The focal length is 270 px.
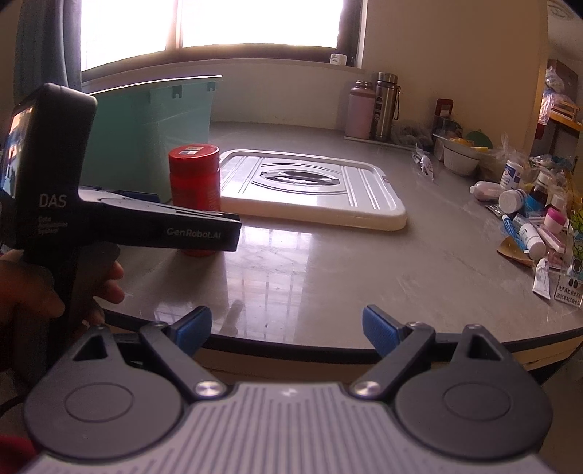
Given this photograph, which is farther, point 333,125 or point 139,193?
point 333,125

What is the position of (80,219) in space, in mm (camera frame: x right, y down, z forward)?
(-115, -11, 116)

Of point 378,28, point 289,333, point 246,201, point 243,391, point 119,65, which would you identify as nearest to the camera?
point 243,391

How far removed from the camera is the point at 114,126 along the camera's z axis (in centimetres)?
26.1

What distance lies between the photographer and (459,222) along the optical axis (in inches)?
14.78

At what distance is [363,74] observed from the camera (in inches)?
29.88

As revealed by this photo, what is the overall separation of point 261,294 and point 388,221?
0.19 metres

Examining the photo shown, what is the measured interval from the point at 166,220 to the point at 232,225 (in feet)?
0.15

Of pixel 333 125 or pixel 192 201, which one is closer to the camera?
pixel 192 201

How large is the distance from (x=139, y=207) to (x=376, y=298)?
207 mm

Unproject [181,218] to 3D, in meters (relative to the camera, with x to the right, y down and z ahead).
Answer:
(-0.065, -0.013, 0.156)

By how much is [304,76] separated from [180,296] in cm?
83.7

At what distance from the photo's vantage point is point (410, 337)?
0.08 m

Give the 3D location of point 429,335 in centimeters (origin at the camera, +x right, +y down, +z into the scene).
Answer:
(4.7, 3.2, 7.7)

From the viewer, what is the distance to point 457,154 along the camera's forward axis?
1.905 feet

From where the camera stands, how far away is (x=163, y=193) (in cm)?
33.3

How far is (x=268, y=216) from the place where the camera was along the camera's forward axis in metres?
0.34

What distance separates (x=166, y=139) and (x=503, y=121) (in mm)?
1154

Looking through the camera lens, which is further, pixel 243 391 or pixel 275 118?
pixel 275 118

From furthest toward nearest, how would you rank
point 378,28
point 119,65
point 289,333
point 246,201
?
point 119,65 → point 378,28 → point 246,201 → point 289,333

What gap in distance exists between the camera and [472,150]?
1.788 ft

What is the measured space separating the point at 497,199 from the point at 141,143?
2.240 feet

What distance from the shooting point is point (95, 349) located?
2.65 inches
